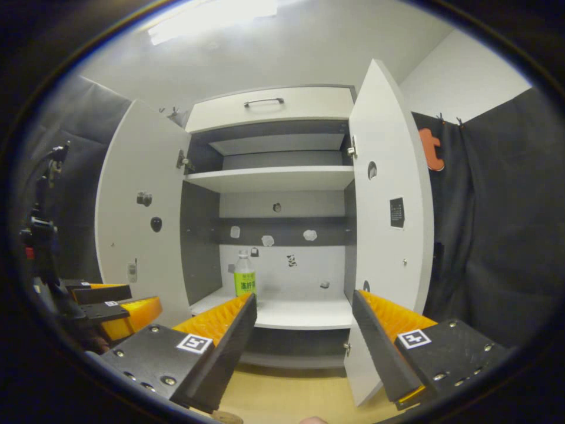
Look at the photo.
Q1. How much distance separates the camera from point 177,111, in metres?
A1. 0.913 m

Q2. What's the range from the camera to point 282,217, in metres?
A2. 0.680 m

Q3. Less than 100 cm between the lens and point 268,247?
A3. yes

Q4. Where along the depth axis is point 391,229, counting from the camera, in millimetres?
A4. 213 mm

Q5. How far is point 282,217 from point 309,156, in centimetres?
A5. 28.2 cm

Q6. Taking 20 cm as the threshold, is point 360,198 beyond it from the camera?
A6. yes

